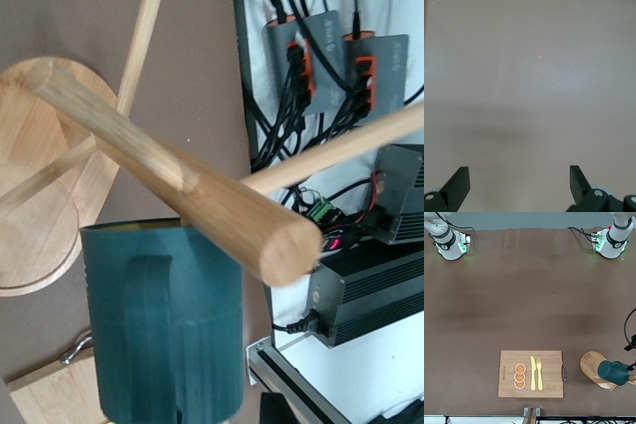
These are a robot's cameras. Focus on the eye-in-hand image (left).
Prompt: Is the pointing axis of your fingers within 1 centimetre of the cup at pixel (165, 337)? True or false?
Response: False

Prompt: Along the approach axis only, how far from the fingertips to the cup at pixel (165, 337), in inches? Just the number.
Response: 1.0

